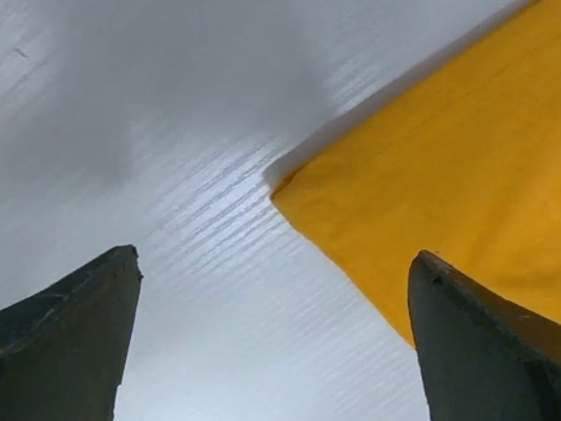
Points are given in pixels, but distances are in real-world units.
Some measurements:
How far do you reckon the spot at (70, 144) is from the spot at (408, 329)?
roughly 13.7 centimetres

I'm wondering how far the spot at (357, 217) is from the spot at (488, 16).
That's roughly 7.2 centimetres.

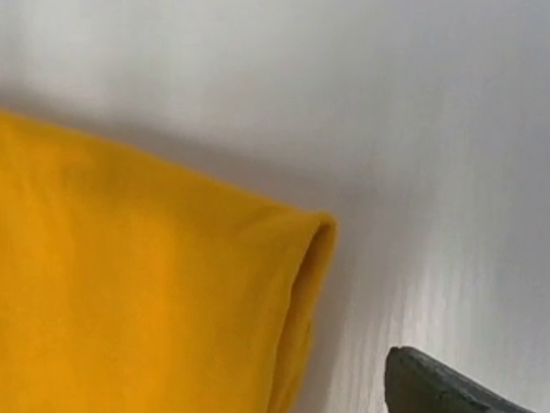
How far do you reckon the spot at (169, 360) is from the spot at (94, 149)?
roughly 7.2 centimetres

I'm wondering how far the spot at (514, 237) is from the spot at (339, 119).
That's roughly 6.0 centimetres.

